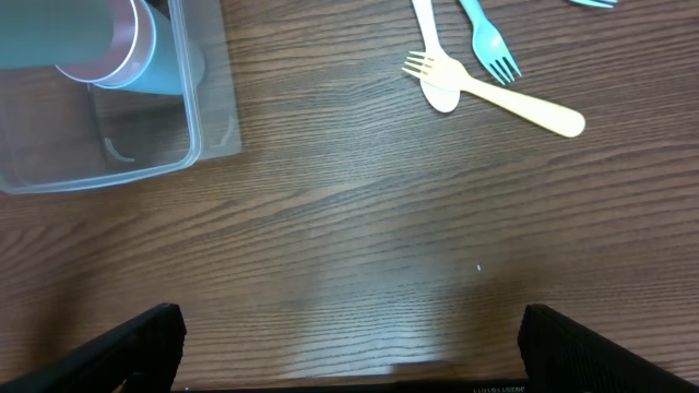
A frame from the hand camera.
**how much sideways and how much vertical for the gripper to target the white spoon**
81 mm to the right / 20 mm up

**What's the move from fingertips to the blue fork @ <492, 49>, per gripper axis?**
121 mm to the right / 59 mm up / 250 mm forward

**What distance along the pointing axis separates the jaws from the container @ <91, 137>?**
296 mm

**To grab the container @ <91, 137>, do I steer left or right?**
left

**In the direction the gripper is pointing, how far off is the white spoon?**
240 mm

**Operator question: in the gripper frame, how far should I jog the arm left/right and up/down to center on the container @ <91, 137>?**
277 mm to the left / 29 mm down

